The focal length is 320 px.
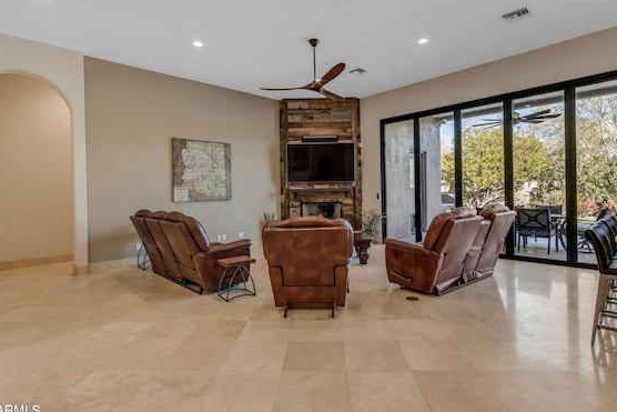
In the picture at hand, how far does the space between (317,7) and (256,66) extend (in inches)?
80.9

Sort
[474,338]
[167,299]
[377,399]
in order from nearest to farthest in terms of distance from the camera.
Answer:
[377,399] < [474,338] < [167,299]

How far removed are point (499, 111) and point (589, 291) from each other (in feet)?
10.9

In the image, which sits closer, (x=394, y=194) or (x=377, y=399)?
(x=377, y=399)

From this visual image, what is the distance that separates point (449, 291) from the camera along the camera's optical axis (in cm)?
391

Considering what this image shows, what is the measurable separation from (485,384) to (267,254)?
2.03 metres

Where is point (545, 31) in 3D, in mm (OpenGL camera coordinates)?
(3394, 2499, -4359)

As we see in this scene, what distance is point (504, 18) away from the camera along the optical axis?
4002 mm

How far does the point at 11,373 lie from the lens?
7.70 feet

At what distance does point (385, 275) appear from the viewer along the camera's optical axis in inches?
185

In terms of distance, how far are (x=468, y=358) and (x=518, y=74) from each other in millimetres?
4997

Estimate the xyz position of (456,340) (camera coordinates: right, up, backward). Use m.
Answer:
(1.25, -1.13, -2.68)

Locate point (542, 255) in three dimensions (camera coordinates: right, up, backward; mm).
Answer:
(3943, -835, -5275)

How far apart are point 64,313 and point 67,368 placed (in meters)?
1.36

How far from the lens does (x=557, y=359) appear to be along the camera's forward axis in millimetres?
2344

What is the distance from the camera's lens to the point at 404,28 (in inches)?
168

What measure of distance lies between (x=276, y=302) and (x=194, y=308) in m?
0.93

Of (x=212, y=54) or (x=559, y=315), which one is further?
(x=212, y=54)

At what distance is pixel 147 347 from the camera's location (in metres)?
2.70

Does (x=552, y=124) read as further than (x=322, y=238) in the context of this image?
Yes

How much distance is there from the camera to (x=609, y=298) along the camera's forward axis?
2994 millimetres

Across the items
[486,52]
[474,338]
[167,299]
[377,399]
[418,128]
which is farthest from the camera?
[418,128]

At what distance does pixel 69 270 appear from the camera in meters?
5.32
